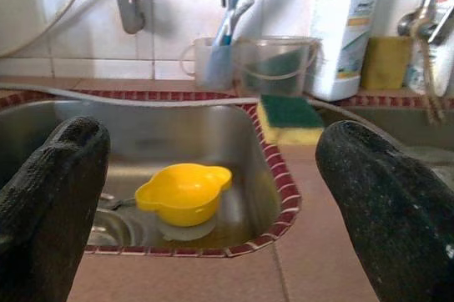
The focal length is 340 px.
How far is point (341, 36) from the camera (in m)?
0.489
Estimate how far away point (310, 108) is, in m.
0.439
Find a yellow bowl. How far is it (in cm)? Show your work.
Location: (181, 192)
Endpoints: (137, 189), (218, 198)
Apparent size = √((218 - 137)² + (198 - 189)²) = 81 px
Real size ≈ 11.7 cm
Distance from the camera = focal length × real size / apparent size = 340 × 11.7 / 81 = 49.1 cm
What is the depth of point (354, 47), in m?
0.503
